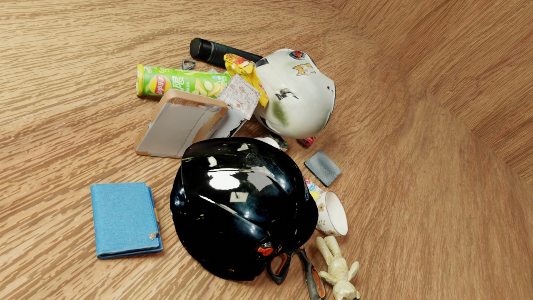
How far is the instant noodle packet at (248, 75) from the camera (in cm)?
92.6
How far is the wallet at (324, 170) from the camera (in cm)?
114.0
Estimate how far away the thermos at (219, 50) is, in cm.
119.3
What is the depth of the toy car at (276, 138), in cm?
106.6
